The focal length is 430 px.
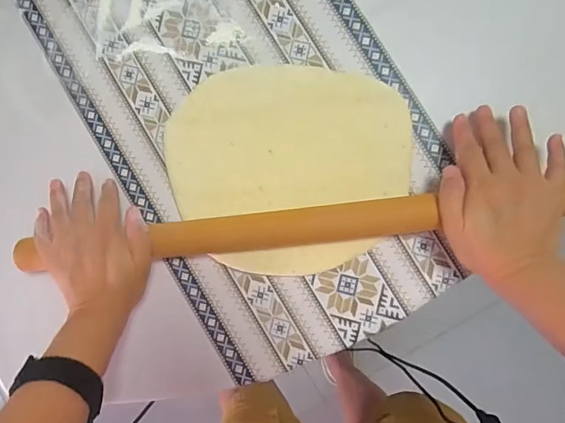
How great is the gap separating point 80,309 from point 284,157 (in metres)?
0.237

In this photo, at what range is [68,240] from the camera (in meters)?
0.369

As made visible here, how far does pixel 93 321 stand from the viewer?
0.368 metres

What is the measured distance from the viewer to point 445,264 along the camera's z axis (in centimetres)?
43.5

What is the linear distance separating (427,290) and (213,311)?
0.687 feet

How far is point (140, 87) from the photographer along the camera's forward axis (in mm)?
430

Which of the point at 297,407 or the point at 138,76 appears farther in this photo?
the point at 297,407

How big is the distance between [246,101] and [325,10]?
4.79 inches

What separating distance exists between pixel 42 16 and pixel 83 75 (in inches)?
3.18

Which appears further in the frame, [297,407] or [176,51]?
[297,407]

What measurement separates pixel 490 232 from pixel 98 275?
1.096 ft

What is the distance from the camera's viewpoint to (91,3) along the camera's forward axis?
429 mm

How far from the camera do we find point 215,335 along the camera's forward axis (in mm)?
434

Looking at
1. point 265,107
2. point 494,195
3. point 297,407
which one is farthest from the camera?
point 297,407

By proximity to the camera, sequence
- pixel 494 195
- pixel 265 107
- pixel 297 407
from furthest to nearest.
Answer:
1. pixel 297 407
2. pixel 265 107
3. pixel 494 195

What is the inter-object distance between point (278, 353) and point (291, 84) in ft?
0.873

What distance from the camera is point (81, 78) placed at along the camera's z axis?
0.430 metres

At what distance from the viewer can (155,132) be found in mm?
431

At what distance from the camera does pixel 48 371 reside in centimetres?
32.7

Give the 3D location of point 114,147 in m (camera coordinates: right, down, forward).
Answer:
(-0.176, -0.067, 0.432)

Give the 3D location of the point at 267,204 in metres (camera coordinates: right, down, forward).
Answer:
(-0.016, -0.007, 0.425)

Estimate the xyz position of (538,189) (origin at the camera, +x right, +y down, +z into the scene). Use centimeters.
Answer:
(20.8, -1.9, 37.9)

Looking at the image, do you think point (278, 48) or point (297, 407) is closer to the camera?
point (278, 48)
